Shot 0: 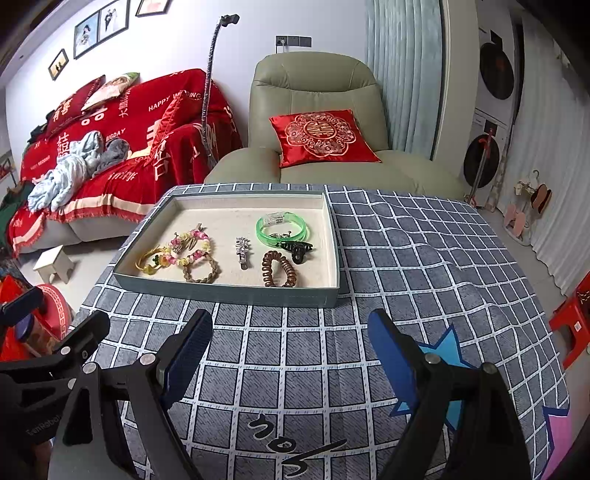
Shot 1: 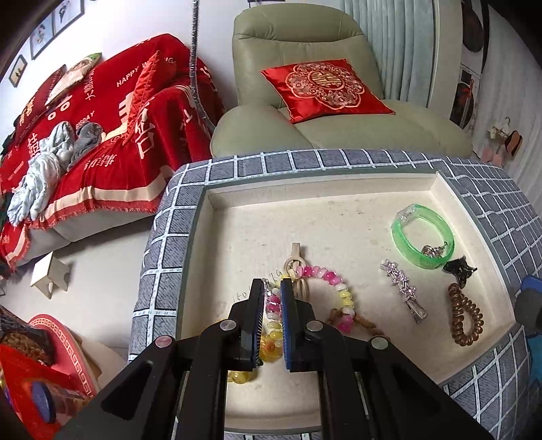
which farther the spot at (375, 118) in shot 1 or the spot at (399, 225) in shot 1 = spot at (375, 118) in shot 1
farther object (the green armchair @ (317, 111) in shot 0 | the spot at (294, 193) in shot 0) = green armchair @ (317, 111) in shot 0
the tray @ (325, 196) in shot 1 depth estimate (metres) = 0.225
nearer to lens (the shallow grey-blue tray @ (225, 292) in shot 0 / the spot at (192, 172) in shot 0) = shallow grey-blue tray @ (225, 292) in shot 0
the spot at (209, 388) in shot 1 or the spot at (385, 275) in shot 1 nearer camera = spot at (209, 388) in shot 1
